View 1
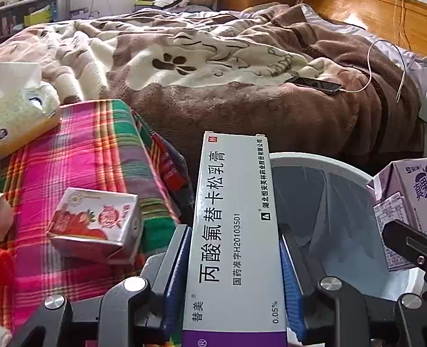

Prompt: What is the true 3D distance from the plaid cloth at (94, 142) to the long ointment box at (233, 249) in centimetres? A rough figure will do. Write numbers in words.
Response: twenty-nine centimetres

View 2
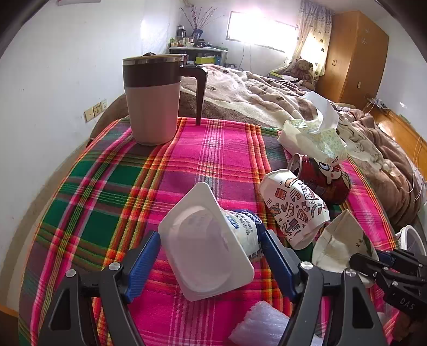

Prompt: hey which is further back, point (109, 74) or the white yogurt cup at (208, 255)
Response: point (109, 74)

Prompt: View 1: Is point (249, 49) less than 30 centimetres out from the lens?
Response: no

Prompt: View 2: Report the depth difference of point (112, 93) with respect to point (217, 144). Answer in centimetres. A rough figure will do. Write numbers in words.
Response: eighty-three centimetres

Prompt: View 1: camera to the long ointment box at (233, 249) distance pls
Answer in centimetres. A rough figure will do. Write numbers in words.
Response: ten centimetres

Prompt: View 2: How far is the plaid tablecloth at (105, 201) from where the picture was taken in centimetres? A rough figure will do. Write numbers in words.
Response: fifteen centimetres

